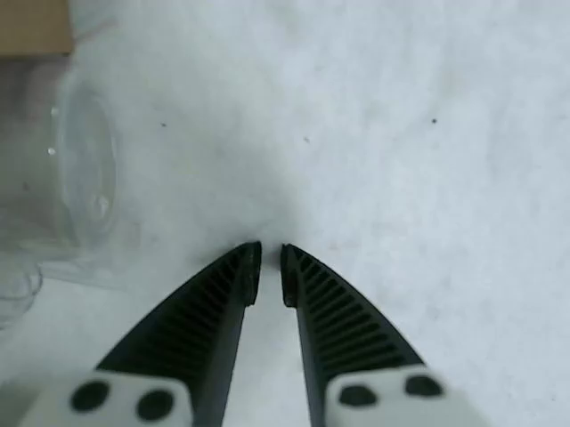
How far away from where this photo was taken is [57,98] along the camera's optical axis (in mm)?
103

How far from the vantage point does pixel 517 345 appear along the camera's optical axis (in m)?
0.142

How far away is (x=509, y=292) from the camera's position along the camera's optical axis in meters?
0.135

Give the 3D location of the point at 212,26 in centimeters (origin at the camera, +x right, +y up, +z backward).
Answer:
(-2.1, 4.7, -10.2)

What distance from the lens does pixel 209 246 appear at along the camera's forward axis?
122 mm

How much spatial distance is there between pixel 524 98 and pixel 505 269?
0.177ft

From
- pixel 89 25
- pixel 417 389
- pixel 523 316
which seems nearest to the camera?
pixel 417 389

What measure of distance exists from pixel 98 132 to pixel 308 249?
0.068 meters

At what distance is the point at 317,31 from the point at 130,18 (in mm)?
47

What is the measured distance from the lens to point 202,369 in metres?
0.079

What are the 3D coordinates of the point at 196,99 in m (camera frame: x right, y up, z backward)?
(-0.026, 0.031, -0.107)

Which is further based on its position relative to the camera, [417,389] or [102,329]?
[102,329]

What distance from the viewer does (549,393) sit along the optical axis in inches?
5.94

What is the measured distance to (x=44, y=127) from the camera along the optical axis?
0.105m

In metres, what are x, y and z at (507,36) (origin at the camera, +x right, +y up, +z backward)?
(0.057, 0.047, -0.107)

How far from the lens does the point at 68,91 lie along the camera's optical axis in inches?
4.07

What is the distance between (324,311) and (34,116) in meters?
0.090

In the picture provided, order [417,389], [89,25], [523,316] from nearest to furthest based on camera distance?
1. [417,389]
2. [89,25]
3. [523,316]

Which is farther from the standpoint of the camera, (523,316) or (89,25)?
(523,316)

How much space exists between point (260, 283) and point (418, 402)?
66mm

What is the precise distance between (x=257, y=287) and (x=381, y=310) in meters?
0.043

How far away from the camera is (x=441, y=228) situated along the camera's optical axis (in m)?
0.125
